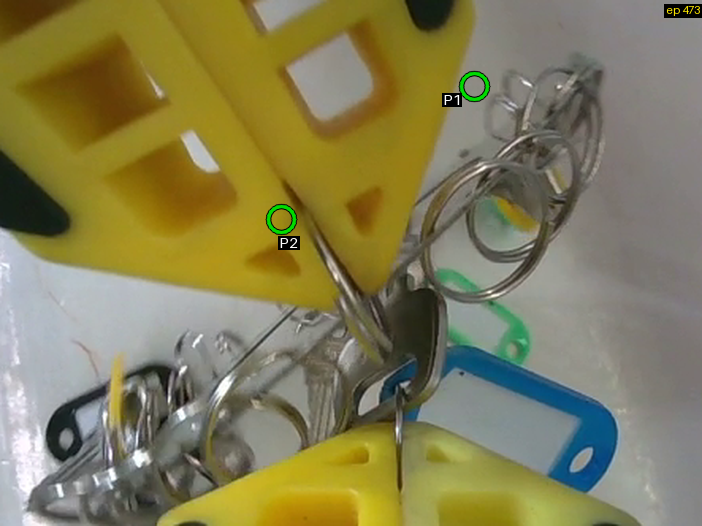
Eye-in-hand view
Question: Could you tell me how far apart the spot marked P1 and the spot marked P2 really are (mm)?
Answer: 207 millimeters.

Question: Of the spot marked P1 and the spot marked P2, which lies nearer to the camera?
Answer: The spot marked P2.

